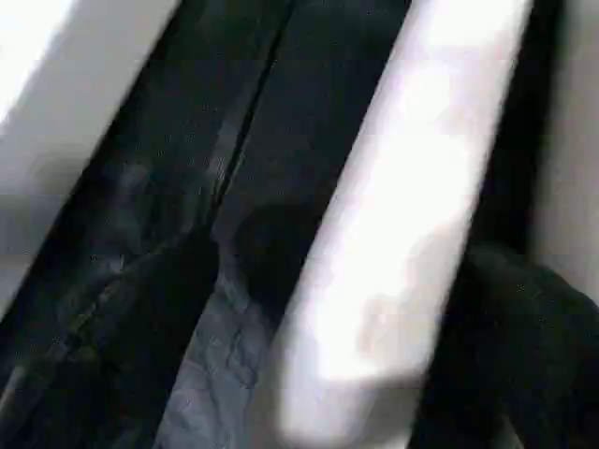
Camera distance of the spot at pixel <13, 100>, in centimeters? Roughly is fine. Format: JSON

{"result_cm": 11}

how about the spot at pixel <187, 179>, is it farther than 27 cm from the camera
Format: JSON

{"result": false}

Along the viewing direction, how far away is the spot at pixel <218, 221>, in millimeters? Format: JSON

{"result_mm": 133}

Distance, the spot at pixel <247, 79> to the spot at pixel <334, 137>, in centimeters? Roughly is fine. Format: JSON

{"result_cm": 4}

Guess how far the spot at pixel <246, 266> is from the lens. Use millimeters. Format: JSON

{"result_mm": 129}

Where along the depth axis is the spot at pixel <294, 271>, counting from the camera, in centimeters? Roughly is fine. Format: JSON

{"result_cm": 13}

